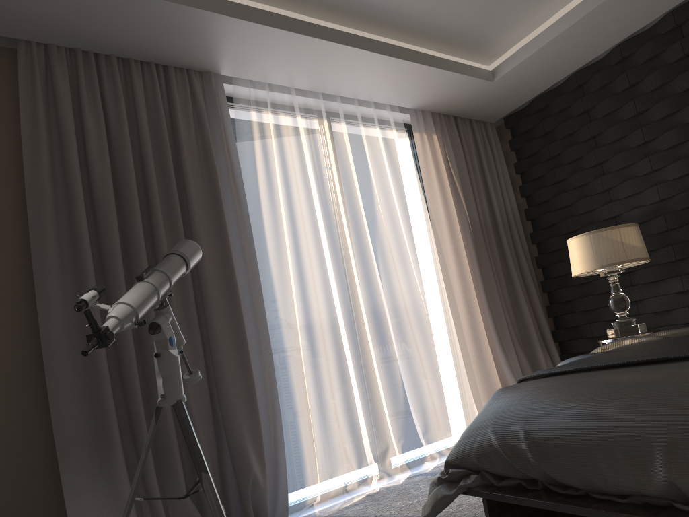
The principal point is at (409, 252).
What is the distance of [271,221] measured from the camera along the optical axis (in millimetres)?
3434

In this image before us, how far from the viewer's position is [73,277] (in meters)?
2.66

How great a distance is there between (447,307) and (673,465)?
111 inches

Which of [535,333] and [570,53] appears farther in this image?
[535,333]

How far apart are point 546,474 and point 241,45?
2.58m

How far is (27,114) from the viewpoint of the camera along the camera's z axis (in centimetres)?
271

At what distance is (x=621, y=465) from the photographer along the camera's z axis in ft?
5.07

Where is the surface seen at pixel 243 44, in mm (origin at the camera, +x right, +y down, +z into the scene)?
(-880, -1104, 3147)

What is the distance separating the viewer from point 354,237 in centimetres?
384

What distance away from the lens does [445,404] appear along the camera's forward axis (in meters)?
3.98

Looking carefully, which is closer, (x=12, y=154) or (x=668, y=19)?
(x=12, y=154)

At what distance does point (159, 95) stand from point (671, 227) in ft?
10.2

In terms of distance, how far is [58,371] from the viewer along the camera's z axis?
251 centimetres

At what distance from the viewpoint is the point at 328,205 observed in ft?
12.2

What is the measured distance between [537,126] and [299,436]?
2.94m

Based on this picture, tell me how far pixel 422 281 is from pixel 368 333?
0.69 metres

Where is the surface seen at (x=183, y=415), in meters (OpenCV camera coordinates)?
(-0.82, 0.59, 2.15)

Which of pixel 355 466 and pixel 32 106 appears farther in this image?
pixel 355 466

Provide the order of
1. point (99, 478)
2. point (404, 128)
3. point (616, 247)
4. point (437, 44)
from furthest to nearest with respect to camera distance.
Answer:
point (404, 128) > point (437, 44) > point (616, 247) > point (99, 478)

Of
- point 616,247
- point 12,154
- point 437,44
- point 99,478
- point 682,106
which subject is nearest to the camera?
point 99,478

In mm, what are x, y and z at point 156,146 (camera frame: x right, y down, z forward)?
(-1310, -549, 3064)

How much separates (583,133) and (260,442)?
3025 millimetres

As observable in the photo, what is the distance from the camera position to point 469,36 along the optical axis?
153 inches
